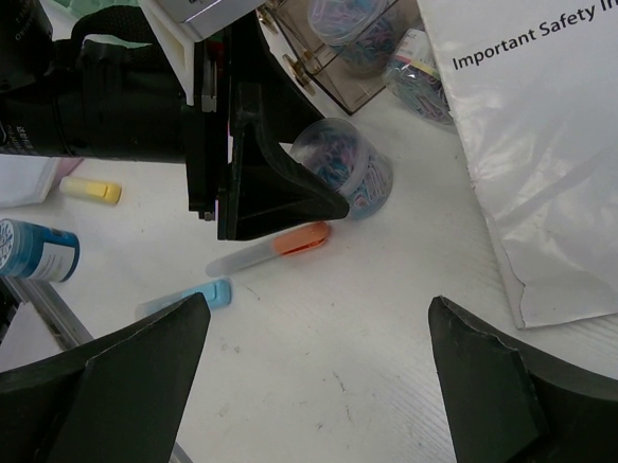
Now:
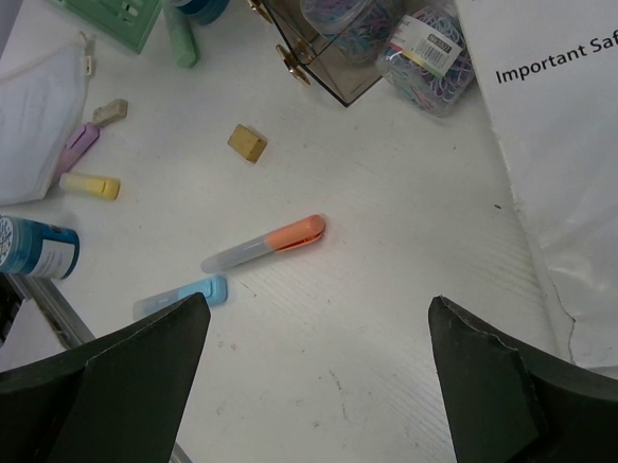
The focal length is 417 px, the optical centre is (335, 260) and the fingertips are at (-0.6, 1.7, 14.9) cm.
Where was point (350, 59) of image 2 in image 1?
[355, 70]
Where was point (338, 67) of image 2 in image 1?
[343, 77]
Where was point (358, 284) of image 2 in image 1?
[362, 288]
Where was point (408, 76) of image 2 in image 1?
[415, 86]
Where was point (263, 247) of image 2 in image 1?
[268, 251]
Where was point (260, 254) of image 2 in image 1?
[264, 258]
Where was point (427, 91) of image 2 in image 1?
[435, 99]
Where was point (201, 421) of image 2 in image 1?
[204, 422]
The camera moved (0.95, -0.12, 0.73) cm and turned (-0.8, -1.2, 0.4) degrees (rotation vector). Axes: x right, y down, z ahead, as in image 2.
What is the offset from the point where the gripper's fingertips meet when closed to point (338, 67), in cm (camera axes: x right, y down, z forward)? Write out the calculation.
Same point in image 1: (343, 77)
Lens distortion: small, but the shift is too small to rely on once the turn is undone
Depth ≈ 29.8 cm
Right of the camera = (x - centre x) × depth / focal length = (338 - 335) × 29.8 / 417 = 0.2 cm
Down from the camera = (y - centre y) × depth / focal length = (67 - 260) × 29.8 / 417 = -13.8 cm
Offset = (right, down, depth) - fingertips = (0.2, -13.8, 29.8) - (-0.6, 1.7, 14.9) = (0.8, -15.5, 14.9) cm
Would the fingertips close on that exact spot? no
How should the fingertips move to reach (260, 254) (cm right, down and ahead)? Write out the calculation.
Same point in image 1: (264, 258)
Lens distortion: small
Corrected for the turn = (264, 258) rotated by (0.8, 1.2, -0.4) degrees = (273, 253)
Disparity in x = 273 - 260 = 13 px
Pixels from centre = 273 - 335 = -62 px
Depth = (focal length × move right - pixels from centre × move ahead) / disparity = (417 × 0.95 - (-62) × 0.73) / 13 = (396.15 - (-45.26)) / 13 = 441.41 / 13 = 34.0 cm
Right of the camera = (x - centre x) × depth / focal length = (260 - 335) × 34.0 / 417 = -6.1 cm
Down from the camera = (y - centre y) × depth / focal length = (254 - 260) × 34.0 / 417 = -0.5 cm
Offset = (right, down, depth) - fingertips = (-6.1, -0.5, 34.0) - (-0.6, 1.7, 14.9) = (-5.5, -2.2, 19.1) cm
Would the fingertips close on that exact spot? no
